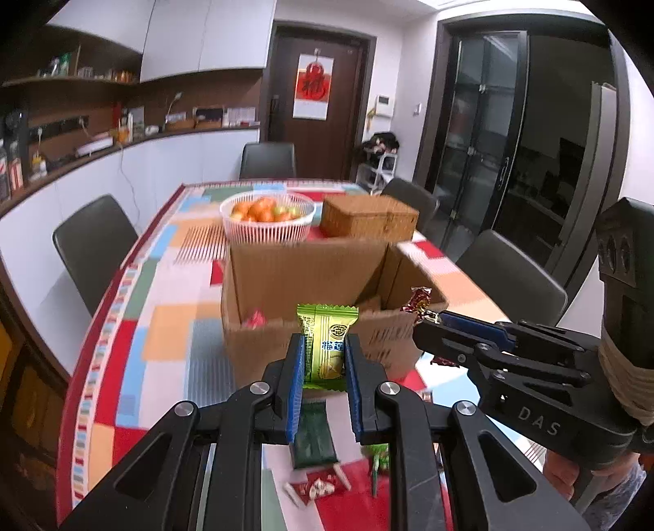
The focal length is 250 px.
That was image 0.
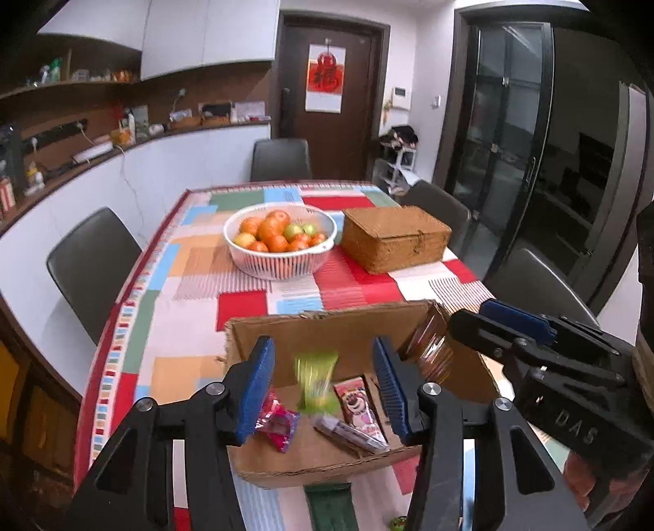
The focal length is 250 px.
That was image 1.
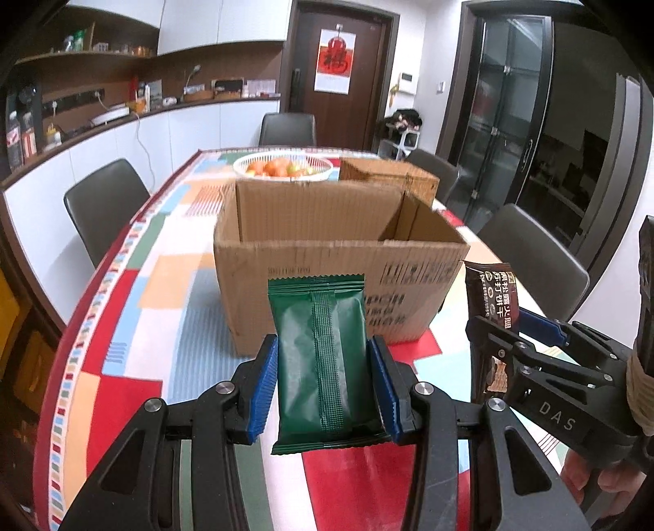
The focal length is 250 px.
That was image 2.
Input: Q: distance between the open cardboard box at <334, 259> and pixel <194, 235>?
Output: Approximately 0.358 m.
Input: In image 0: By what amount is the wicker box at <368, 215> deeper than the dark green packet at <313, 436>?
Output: Estimated 0.353 m.
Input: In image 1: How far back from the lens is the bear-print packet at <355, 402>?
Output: That's 0.294 m.
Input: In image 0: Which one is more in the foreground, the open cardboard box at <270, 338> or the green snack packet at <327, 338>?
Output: Closer: the green snack packet
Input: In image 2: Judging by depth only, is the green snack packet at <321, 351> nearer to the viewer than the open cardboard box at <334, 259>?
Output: Yes.
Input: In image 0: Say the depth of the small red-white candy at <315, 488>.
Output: The camera is 0.186 m from the small red-white candy at <315, 488>.
